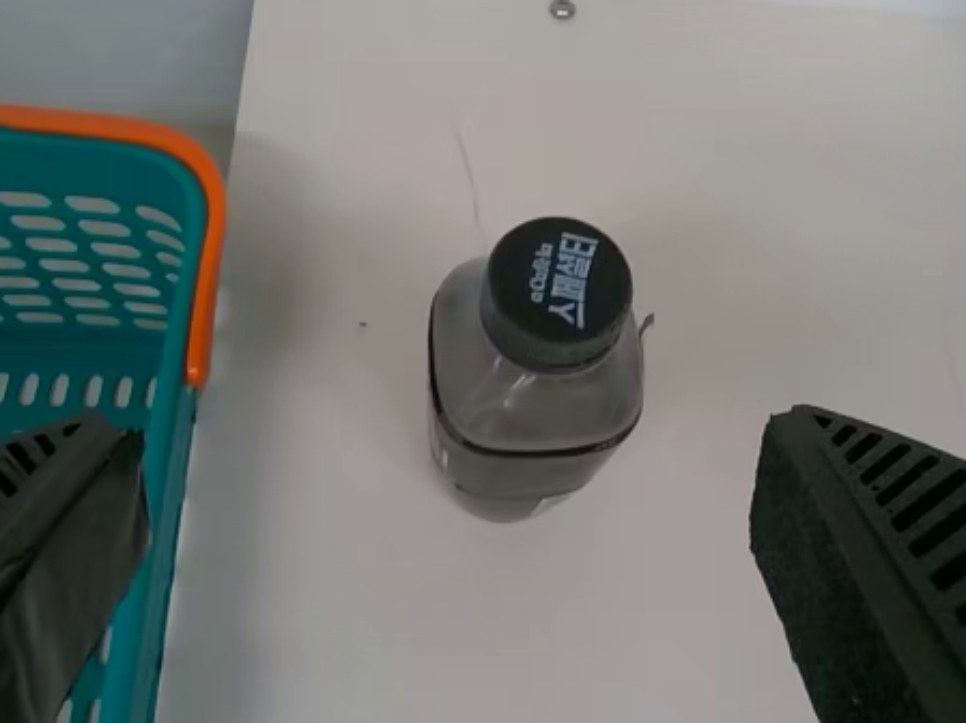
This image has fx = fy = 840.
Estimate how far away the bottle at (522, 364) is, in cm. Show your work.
Physical size ≈ 6.5 cm
Edge pixels: (427, 364), (644, 364)
Apparent size = 644 - 427 = 217 px
Depth = focal length * physical size / apparent size = 840 * 6.5 / 217 = 25.2 cm
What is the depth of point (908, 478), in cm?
9.5
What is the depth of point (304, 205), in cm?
41.2
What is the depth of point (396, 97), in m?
0.442
